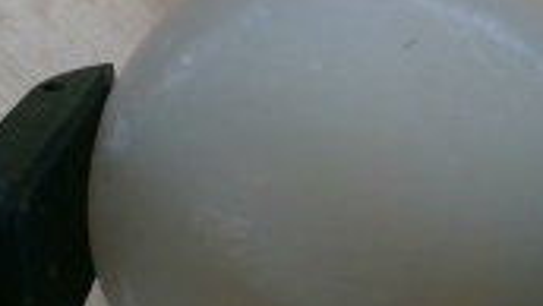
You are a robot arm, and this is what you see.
depth reading for the point at <279, 130> ... 74 mm.
the point at <490, 89> depth (from camera) ... 72 mm.
the point at <279, 130> / the point at <301, 108> distance ... 3 mm.
